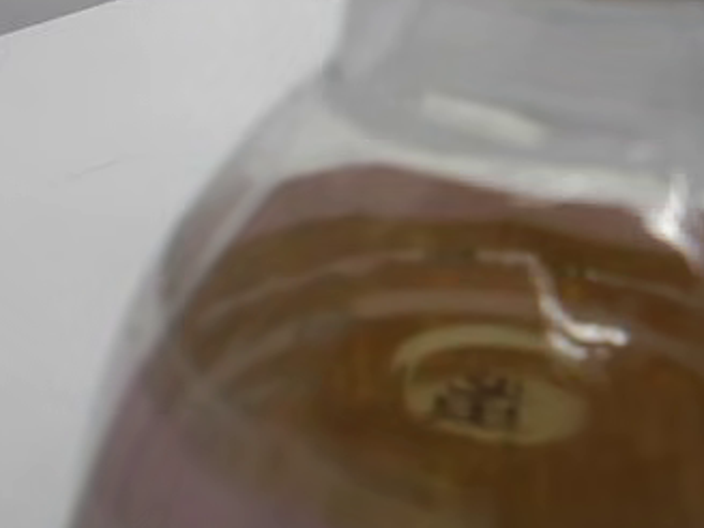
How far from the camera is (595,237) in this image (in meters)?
0.430

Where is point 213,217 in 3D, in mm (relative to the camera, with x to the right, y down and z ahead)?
(-54, -18, 421)

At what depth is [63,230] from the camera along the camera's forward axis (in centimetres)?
41.0

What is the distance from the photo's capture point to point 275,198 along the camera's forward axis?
43.3cm

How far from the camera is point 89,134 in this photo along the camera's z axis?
48.4 centimetres

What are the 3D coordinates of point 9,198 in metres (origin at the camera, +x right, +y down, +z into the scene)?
(-0.132, -0.026, 0.428)

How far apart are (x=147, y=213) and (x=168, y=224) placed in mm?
13

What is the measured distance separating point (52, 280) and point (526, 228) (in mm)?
182

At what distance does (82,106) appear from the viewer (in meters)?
0.508

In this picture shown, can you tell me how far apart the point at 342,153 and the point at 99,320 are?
0.151 metres

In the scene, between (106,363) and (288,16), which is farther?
(288,16)

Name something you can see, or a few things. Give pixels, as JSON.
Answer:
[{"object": "bottle", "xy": [501, 458]}]

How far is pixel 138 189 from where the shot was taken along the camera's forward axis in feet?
1.450

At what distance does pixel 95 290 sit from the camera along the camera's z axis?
37.6 centimetres

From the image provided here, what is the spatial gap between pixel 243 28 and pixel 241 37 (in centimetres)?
1.7

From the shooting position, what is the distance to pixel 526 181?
0.464 metres
